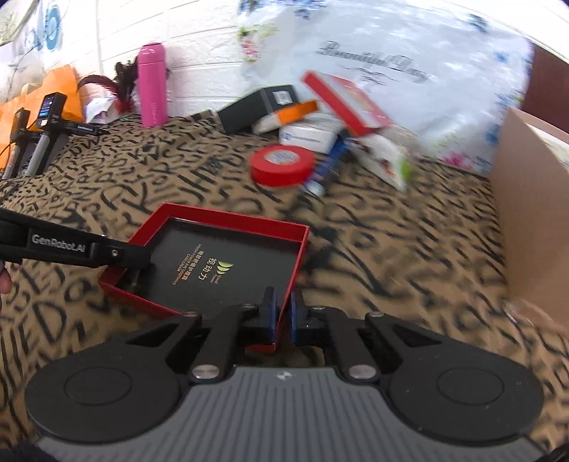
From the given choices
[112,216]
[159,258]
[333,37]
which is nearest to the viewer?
[159,258]

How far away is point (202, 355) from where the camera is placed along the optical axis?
6.3cm

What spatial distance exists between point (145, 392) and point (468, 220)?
0.296 meters

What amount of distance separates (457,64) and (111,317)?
49.0 cm

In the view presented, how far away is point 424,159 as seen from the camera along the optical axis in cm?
34.4

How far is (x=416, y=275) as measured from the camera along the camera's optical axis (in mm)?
181

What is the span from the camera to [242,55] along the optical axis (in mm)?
402

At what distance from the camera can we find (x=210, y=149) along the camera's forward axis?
360mm

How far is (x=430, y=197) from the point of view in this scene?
261 millimetres

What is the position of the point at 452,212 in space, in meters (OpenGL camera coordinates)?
(0.179, 0.022, -0.243)

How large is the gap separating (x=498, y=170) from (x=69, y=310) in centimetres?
49.3

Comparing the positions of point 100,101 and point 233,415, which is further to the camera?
point 100,101

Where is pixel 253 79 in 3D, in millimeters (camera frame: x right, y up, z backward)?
(-61, 285, -429)

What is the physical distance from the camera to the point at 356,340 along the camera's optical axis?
0.236 feet

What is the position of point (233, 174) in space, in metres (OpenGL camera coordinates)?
(-0.061, 0.069, -0.301)

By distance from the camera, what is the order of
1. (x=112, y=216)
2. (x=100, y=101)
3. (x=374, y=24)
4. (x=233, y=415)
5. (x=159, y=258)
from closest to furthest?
(x=233, y=415) < (x=159, y=258) < (x=112, y=216) < (x=374, y=24) < (x=100, y=101)

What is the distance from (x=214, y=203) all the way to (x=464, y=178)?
0.325 metres

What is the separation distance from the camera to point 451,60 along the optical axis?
263mm

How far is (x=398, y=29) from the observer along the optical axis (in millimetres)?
272

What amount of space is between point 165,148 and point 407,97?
1.215 feet

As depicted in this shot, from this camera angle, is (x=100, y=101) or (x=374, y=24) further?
(x=100, y=101)

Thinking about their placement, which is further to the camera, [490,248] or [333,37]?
[333,37]

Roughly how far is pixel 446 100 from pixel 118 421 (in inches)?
17.59
